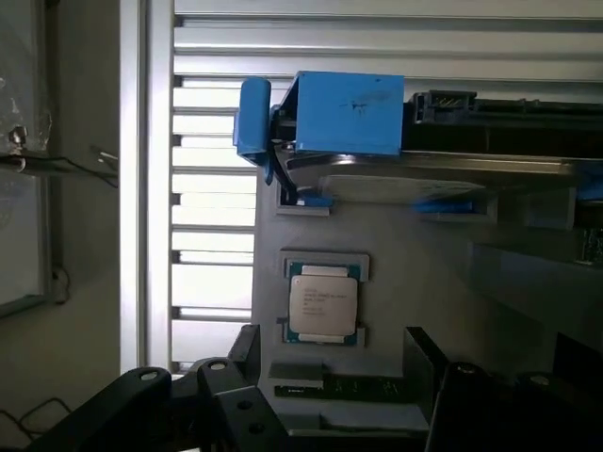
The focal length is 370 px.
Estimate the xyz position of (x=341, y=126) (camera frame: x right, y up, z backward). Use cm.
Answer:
(1.0, 2.5, -9.0)

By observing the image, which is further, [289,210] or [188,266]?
[188,266]

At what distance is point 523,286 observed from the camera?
18.0 centimetres

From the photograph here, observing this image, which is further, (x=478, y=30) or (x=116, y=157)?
(x=116, y=157)

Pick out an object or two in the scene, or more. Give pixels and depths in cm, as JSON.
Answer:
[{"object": "cpu", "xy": [322, 305], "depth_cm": 23.4}]

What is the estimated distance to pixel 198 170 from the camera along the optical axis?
0.255m

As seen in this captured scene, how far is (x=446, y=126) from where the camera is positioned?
0.094m

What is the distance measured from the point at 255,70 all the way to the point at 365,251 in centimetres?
14.3

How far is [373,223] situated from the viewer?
24.4cm

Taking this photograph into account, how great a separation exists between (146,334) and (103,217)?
0.943 metres

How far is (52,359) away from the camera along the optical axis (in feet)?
3.656

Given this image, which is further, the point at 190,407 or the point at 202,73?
the point at 202,73

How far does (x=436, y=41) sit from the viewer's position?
24.4 cm

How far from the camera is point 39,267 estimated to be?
3.307 ft

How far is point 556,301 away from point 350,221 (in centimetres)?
12.3

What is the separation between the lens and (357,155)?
0.309ft

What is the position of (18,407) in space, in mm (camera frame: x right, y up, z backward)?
(-871, -546, -1132)

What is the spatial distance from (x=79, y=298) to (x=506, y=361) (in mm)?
1173
